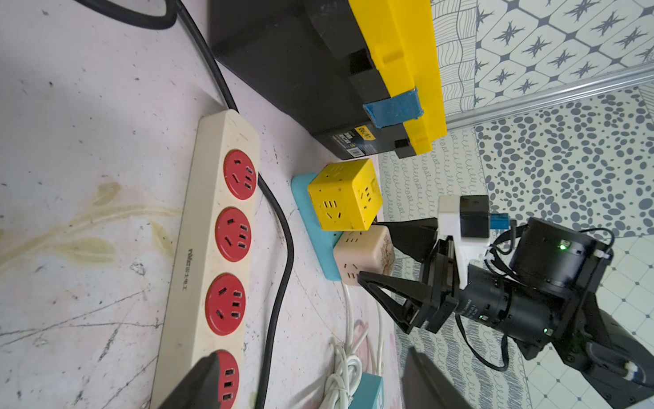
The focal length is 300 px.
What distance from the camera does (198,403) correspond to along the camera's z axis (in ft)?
0.24

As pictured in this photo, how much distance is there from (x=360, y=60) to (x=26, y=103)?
0.23 m

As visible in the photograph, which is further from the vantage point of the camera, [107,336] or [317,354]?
[317,354]

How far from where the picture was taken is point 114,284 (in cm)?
16.1

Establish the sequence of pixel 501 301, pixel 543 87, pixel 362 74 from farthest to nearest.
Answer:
pixel 543 87 → pixel 501 301 → pixel 362 74

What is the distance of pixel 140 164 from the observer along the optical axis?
0.19 meters

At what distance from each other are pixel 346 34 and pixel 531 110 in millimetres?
773

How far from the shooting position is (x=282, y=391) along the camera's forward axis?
0.29 m

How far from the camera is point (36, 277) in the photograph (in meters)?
0.13

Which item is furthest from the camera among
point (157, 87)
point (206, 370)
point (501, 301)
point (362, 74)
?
point (501, 301)

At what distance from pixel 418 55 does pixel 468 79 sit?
52.6 cm

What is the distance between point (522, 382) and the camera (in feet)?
2.23

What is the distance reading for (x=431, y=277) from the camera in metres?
0.34

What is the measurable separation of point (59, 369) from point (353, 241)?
11.20 inches

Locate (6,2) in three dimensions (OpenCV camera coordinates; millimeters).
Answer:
(-152, -90, 134)

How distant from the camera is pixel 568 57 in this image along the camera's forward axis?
0.67 m

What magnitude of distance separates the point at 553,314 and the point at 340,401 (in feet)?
0.80

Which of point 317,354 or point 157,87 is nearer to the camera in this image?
point 157,87

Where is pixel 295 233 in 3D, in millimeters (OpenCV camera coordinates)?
(-39, 32, 356)

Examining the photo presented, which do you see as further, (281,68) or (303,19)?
(281,68)

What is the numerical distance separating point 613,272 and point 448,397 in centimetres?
82.1

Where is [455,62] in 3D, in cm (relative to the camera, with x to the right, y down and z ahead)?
(27.6, -28.7, 66.0)

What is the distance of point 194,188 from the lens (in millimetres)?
214
